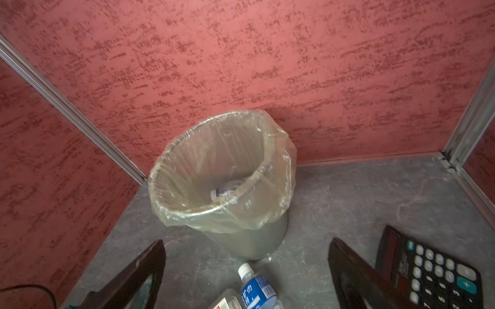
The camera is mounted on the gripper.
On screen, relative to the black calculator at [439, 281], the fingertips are higher.
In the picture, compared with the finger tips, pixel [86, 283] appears lower.
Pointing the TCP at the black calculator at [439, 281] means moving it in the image down.
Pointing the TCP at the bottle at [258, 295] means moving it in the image down.
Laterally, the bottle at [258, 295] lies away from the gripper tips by 31 millimetres right.
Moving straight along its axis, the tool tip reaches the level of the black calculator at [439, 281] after 112 millimetres.
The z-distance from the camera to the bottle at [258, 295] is 348 millimetres.
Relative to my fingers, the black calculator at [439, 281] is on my right.
